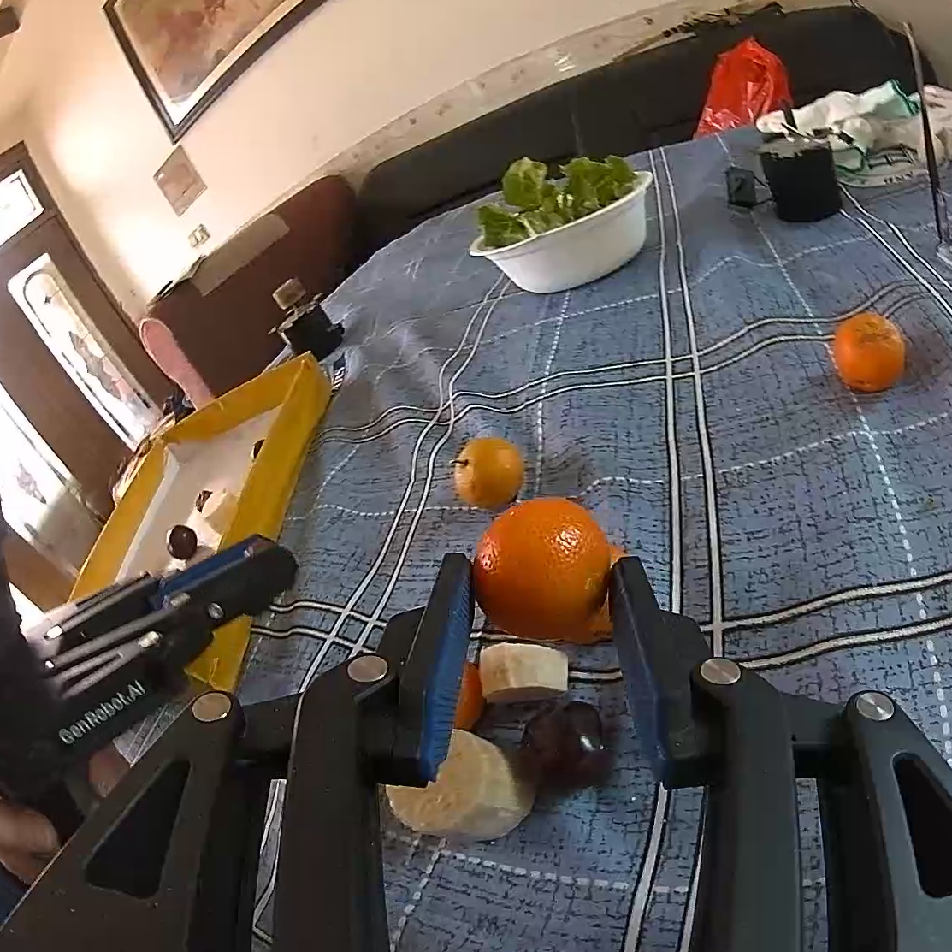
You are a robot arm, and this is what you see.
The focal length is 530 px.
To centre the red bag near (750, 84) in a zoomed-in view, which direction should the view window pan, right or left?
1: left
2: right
2
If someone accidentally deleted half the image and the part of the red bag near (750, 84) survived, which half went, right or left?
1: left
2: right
1
